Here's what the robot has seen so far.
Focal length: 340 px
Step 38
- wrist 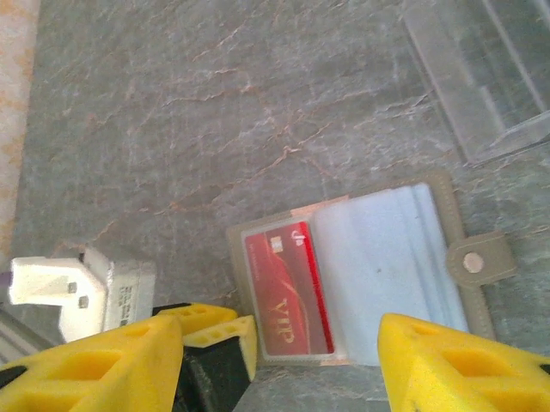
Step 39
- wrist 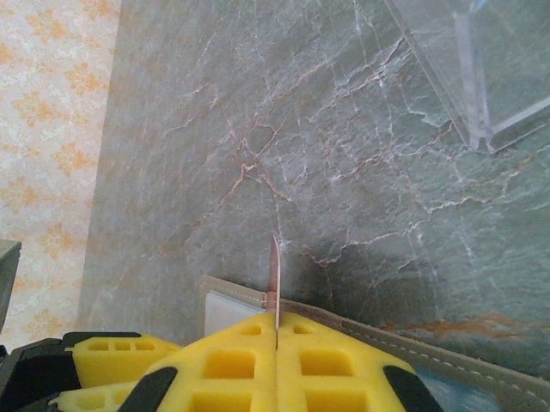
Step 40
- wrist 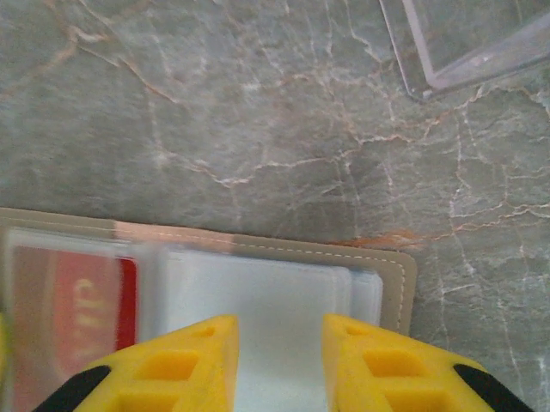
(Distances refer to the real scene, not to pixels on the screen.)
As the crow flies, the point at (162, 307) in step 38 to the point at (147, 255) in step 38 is 0.092 m.
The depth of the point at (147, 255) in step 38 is 0.322 m.
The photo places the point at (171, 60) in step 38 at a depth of 0.322 m.
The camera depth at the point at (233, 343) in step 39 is 0.073 m.
